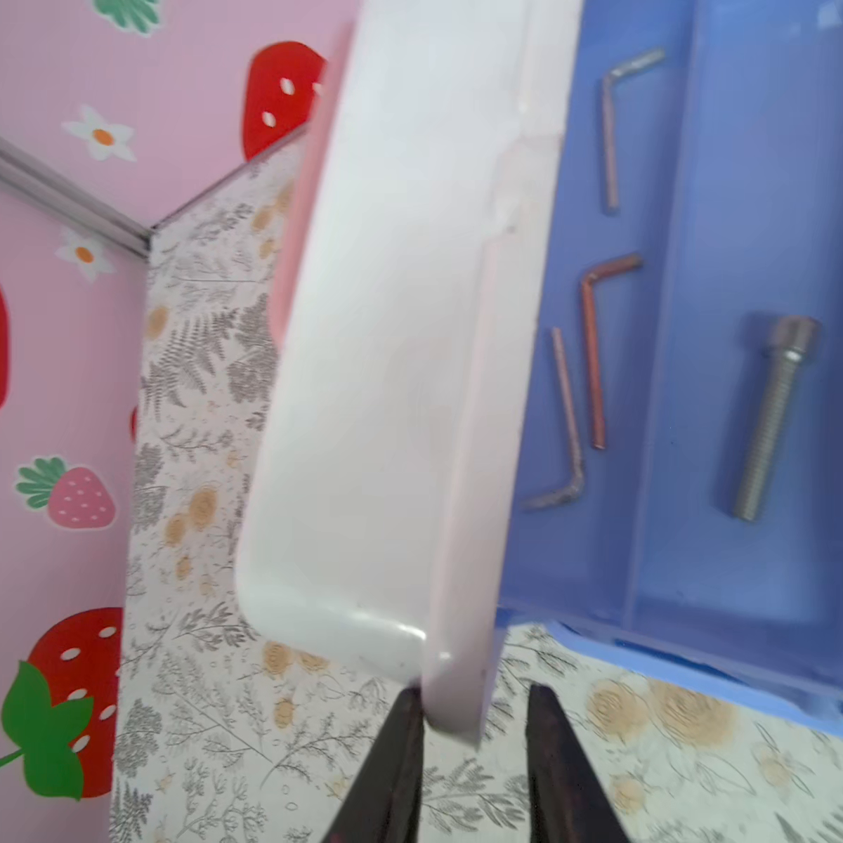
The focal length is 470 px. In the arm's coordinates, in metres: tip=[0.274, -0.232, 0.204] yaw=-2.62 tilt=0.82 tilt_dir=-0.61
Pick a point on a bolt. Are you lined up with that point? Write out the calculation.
Bolt: pixel (772, 416)
Going straight down, the gripper lands at: (472, 714)
Gap right in the picture ≈ 0.073 m
Gap up in the picture ≈ 0.073 m
Picture right, in the arm's axes = (cos(yaw), sin(yaw)) = (cos(-2.62), sin(-2.62)) = (-0.867, -0.498)
Picture up, in the arm's axes = (-sin(yaw), cos(yaw)) = (0.498, -0.867)
Move = gap right × picture right + gap up × picture up = 0.073 × (-0.867, -0.498) + 0.073 × (0.498, -0.867) = (-0.027, -0.100) m
Target = tip + move = (0.274, -0.232) + (-0.027, -0.100) = (0.247, -0.332) m
Distance to move = √((-0.027)² + (-0.100)²) = 0.104 m
Lined up (within 0.02 m)? 0.104 ≥ 0.02, so no
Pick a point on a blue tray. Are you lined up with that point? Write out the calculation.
Blue tray: pixel (698, 218)
Going straight down, the gripper lands at: (472, 714)
Gap right in the picture ≈ 0.060 m
Gap up in the picture ≈ 0.156 m
Picture right, in the arm's axes = (cos(yaw), sin(yaw)) = (cos(-2.62), sin(-2.62)) = (-0.867, -0.498)
Picture up, in the arm's axes = (-sin(yaw), cos(yaw)) = (0.498, -0.867)
Move = gap right × picture right + gap up × picture up = 0.060 × (-0.867, -0.498) + 0.156 × (0.498, -0.867) = (0.026, -0.165) m
Target = tip + move = (0.274, -0.232) + (0.026, -0.165) = (0.300, -0.397) m
Distance to move = √(0.026² + (-0.165)²) = 0.167 m
Lined up (within 0.02 m)? 0.167 ≥ 0.02, so no
